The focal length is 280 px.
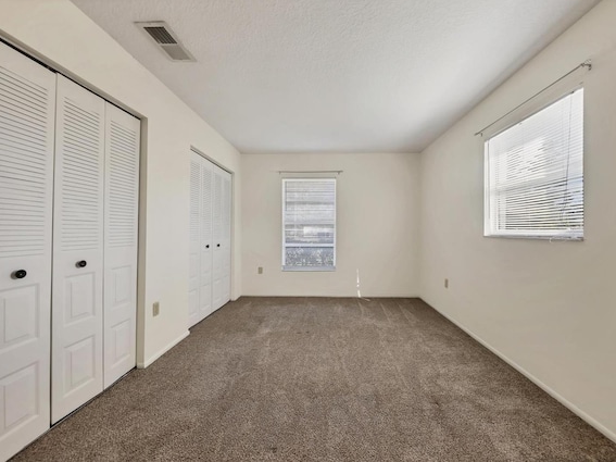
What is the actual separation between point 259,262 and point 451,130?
11.5 feet

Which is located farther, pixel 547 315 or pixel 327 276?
pixel 327 276

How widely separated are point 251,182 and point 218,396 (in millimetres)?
3461

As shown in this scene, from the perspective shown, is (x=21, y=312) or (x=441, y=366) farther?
(x=441, y=366)

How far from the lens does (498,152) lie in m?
2.53

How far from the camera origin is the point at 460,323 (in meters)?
3.17

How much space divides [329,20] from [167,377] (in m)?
2.77

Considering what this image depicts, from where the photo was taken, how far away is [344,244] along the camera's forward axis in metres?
4.68

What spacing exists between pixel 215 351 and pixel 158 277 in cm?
86

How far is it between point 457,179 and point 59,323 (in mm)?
3816

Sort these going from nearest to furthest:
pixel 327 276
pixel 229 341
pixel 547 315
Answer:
pixel 547 315 < pixel 229 341 < pixel 327 276

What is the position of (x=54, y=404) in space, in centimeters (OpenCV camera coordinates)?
(-146, 100, 167)

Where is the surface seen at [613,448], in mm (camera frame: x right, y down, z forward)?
(1607, 1143, 1369)

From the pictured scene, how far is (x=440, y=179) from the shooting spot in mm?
3758

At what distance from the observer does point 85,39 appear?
1.77 m

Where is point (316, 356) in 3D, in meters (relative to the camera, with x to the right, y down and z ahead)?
(0.09, 1.15, 2.53)

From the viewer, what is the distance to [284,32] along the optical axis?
1822 mm

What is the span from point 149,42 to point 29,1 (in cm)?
63

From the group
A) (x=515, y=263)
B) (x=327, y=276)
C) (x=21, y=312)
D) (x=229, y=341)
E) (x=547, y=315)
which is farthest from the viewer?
(x=327, y=276)

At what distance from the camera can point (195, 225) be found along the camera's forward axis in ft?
10.8

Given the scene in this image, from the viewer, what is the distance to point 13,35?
4.61ft

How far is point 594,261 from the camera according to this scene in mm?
1521

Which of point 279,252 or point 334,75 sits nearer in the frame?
point 334,75
